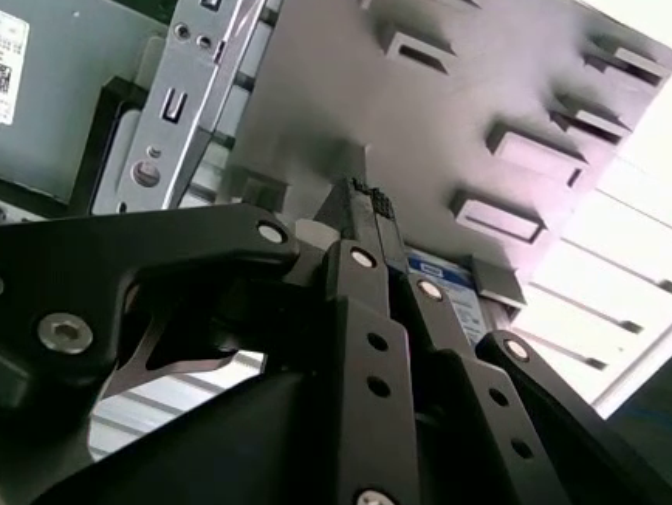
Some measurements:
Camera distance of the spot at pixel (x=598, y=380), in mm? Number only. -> 483
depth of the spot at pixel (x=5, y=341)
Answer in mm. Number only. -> 68
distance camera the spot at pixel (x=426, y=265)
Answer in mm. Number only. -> 391
